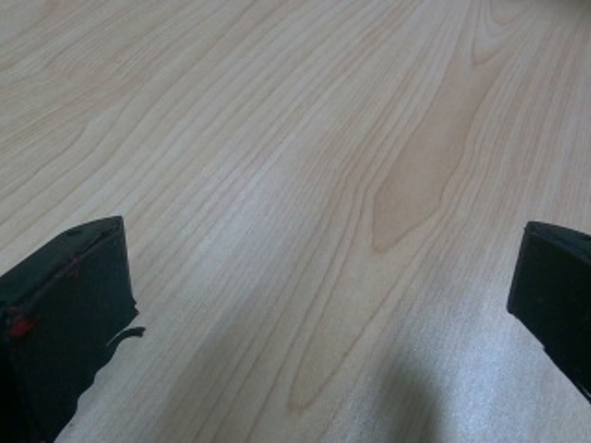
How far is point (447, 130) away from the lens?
6.94 inches

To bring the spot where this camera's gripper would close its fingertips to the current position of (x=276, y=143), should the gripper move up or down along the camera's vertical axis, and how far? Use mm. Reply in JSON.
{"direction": "up", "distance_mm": 40}

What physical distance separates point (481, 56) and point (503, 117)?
4.7 cm

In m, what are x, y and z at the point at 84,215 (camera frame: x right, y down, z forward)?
(-0.076, -0.002, 0.141)

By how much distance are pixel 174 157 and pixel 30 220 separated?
0.056 meters

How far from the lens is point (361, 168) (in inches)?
6.32

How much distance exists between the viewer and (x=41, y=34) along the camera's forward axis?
20.5cm

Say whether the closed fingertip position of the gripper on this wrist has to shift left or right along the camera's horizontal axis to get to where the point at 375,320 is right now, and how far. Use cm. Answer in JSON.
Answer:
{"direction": "right", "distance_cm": 1.9}

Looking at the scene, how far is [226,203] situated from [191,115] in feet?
0.172

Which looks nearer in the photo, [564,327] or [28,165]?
[564,327]

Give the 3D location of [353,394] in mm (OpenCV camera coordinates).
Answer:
(16, 48, 112)

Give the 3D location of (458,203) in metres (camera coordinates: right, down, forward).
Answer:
(0.061, -0.007, 0.153)

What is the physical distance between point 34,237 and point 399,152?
5.57 inches

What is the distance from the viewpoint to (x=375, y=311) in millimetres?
126

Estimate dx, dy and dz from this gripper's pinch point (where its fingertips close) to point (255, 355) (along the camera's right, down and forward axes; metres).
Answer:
(-0.017, 0.031, 0.003)

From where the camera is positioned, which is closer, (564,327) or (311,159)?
(564,327)

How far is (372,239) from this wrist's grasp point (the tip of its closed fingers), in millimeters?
35

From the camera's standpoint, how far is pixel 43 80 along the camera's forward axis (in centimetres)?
18.4

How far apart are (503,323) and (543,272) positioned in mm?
52

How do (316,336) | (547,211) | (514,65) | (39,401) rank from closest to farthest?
(39,401) → (316,336) → (547,211) → (514,65)

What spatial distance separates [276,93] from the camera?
18.5cm

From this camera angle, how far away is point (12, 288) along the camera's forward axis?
5.9 cm

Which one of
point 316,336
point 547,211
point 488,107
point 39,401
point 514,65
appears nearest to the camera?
point 39,401

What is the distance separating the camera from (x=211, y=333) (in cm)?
11.9

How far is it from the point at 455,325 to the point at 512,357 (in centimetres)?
1.8

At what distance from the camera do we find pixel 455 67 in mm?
203

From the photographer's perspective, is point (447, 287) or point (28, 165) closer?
point (447, 287)
